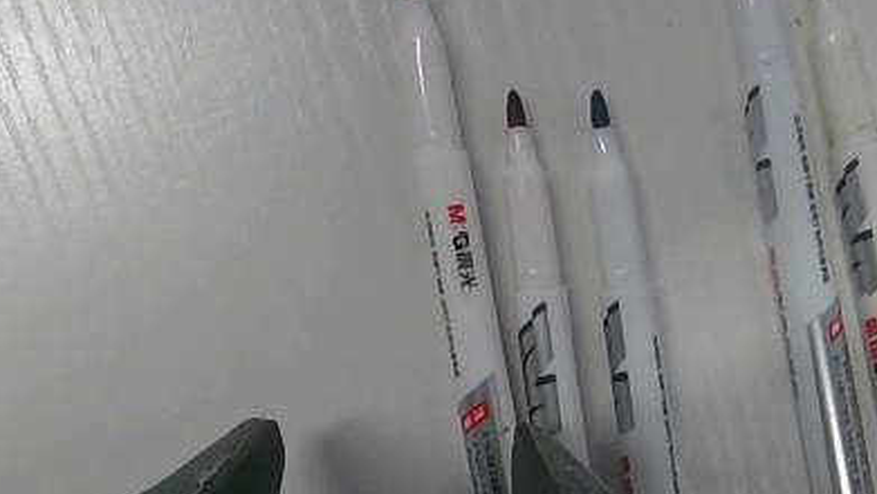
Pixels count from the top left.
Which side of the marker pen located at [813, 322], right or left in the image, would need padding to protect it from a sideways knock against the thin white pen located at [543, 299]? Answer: Left.
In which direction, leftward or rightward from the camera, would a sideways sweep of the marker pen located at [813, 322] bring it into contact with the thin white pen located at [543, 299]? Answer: Leftward.
